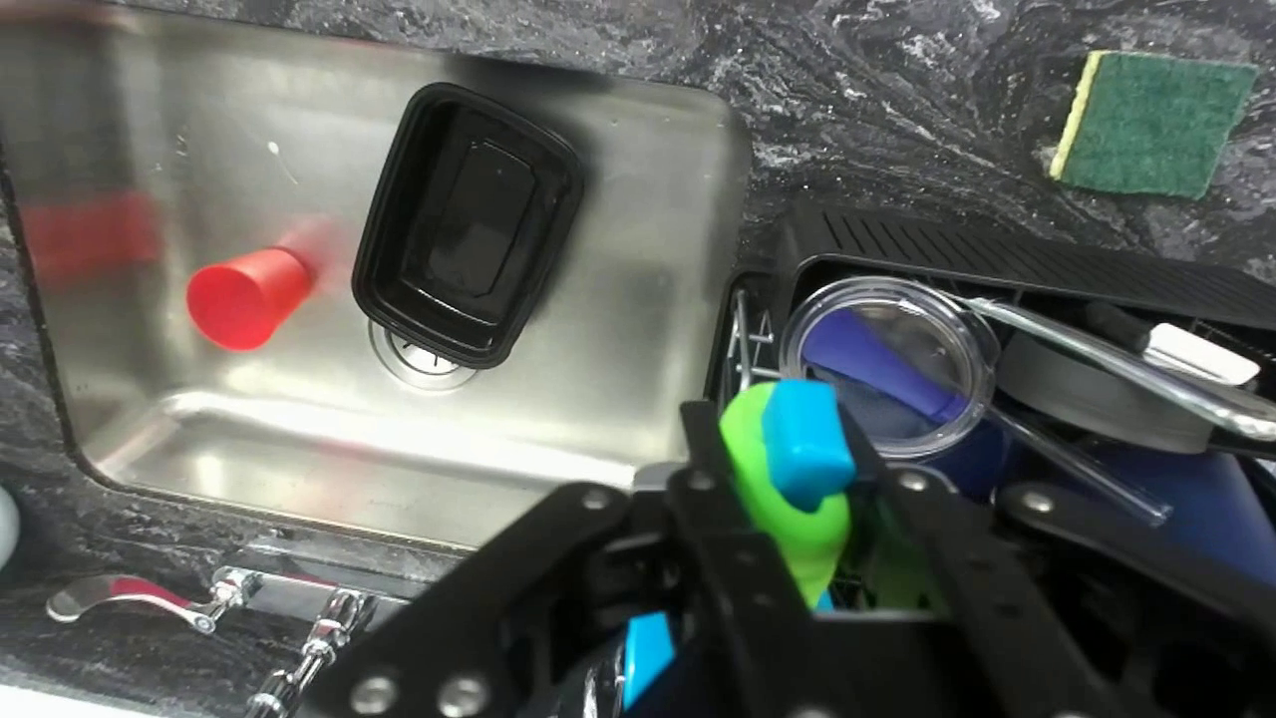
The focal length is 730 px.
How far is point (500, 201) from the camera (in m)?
0.641
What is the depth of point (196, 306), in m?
0.632
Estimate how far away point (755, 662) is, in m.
0.076
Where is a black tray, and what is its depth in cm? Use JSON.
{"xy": [469, 224], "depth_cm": 65.6}
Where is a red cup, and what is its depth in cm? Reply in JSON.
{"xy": [250, 298], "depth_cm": 62.4}
